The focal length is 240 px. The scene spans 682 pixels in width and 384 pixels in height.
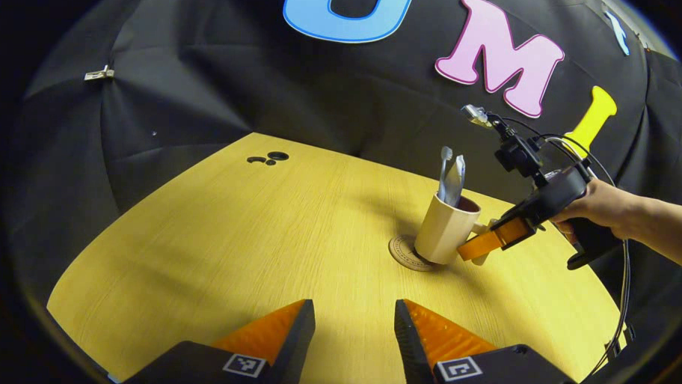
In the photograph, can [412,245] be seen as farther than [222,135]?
No

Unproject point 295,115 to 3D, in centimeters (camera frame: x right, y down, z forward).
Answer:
(-12.6, -23.7, 62.1)

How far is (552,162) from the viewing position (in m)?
0.549

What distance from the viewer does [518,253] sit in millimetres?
418

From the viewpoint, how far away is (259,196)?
403mm

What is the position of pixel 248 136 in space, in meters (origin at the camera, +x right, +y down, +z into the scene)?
(-0.269, -0.182, 0.643)

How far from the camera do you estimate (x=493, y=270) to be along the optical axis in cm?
35.3

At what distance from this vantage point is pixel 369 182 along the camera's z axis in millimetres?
565

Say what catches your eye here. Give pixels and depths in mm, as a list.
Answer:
- yellow wooden table (241, 238): 302 mm
- round cork coaster (401, 254): 354 mm

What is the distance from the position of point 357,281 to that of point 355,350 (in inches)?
4.24

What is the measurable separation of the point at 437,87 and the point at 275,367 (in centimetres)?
63.8

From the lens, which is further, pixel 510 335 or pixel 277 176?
pixel 277 176

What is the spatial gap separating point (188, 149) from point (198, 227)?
17.23 inches

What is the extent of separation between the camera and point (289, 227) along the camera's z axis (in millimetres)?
352

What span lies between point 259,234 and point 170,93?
1.758 feet

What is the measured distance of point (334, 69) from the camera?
514 mm

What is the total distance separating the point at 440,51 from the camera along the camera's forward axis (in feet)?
1.463

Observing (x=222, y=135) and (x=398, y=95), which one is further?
(x=222, y=135)
